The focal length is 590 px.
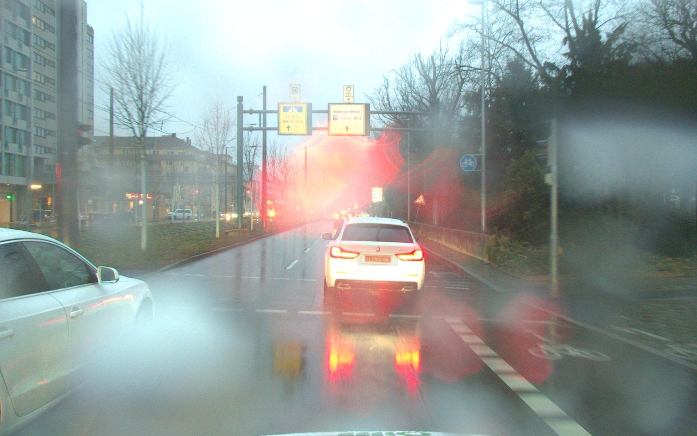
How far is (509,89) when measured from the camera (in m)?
22.9

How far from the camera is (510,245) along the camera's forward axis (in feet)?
58.9

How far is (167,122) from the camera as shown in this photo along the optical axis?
715 inches

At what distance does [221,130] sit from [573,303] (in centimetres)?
2434

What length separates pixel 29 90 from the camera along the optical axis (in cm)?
860

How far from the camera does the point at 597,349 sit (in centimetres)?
744

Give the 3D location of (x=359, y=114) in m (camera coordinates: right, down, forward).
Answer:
(0.32, -5.27, 32.60)

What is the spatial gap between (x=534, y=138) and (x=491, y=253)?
6.31 meters

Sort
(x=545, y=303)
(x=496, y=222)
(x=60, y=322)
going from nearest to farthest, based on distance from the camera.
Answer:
1. (x=60, y=322)
2. (x=545, y=303)
3. (x=496, y=222)

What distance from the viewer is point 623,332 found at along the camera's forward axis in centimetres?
854

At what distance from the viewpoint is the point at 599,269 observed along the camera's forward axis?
14794 millimetres

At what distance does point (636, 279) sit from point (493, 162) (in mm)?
8350

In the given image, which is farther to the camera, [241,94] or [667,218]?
[241,94]

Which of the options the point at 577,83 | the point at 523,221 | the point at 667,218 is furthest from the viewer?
the point at 577,83

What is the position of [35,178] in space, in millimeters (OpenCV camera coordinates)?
(-4804, -508, 8830)

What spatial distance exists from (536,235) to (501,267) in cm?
182

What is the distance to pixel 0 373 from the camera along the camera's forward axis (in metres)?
3.20

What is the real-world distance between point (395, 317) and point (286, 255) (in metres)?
2.03

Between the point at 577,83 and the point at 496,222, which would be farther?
the point at 577,83

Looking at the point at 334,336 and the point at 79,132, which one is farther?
the point at 79,132

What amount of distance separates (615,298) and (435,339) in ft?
14.4

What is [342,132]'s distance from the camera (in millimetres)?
32630

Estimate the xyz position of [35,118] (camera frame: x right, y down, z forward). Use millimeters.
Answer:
(-4782, -1371, 8796)
